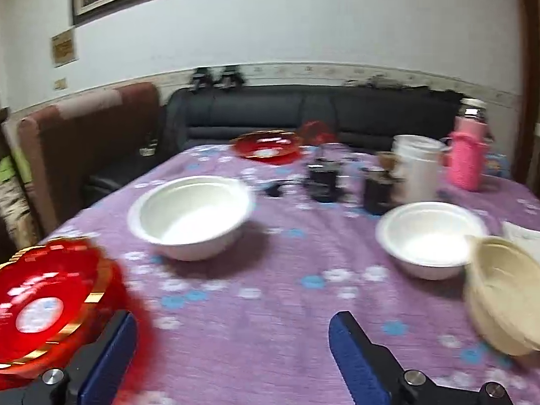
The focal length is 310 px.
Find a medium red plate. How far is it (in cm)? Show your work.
Pixel: (263, 145)
Edges: (232, 147), (300, 144)
Span in pixels = √((300 − 232)² + (147 − 144)²) = 68 px
Physical span ≈ 16.0 cm
Depth = focal length × physical span ÷ span in pixels = 310 × 16.0 ÷ 68 = 72.9 cm
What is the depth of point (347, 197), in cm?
49.0
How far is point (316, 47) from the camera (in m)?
1.45
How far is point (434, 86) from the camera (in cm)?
129.9
